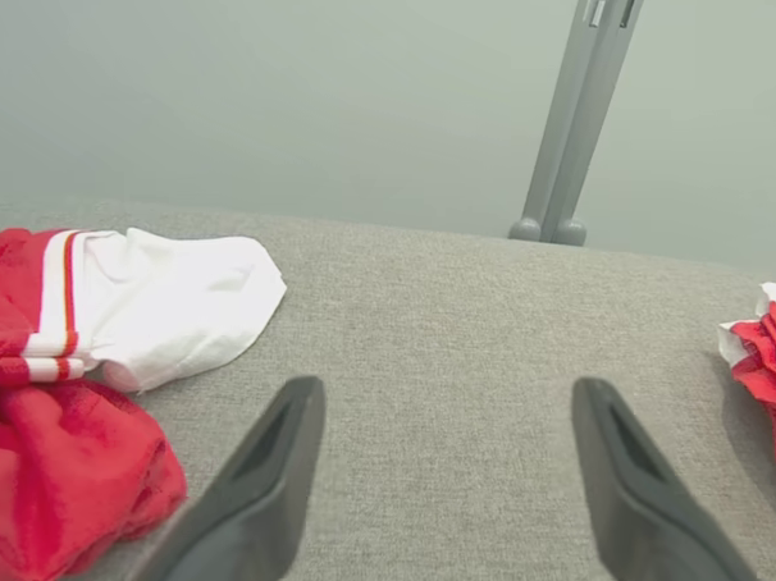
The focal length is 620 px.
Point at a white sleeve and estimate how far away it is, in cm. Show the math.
Pixel: (176, 298)
Endpoints: (75, 315), (284, 295)
Span in pixels = √((284 − 75)² + (315 − 295)²) = 210 px
True span ≈ 8.8 cm
Depth = focal length × true span / span in pixels = 620 × 8.8 / 210 = 26.0 cm
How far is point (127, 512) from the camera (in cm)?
17.1
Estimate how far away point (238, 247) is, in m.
0.297
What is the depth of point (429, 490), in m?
0.227
